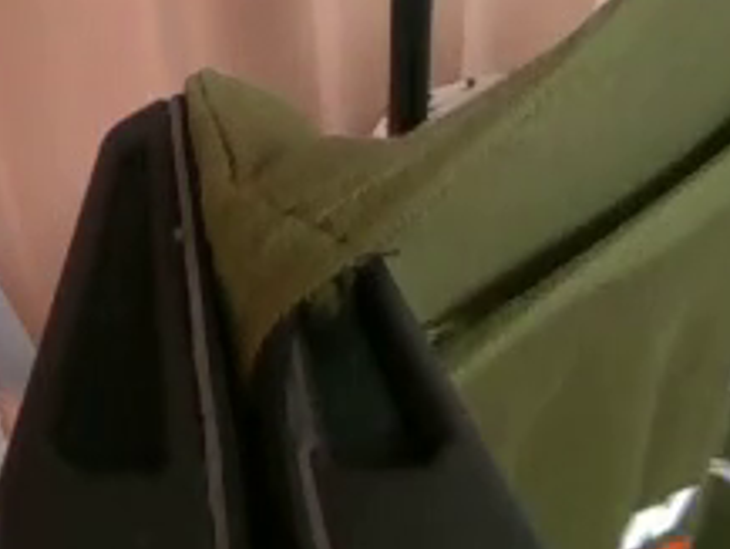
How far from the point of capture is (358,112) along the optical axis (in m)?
1.026

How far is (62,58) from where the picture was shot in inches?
31.09

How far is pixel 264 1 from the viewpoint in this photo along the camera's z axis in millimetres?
881

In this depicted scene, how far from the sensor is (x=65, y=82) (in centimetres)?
80.5

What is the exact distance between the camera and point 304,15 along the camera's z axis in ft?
2.991

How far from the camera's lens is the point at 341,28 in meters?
0.944
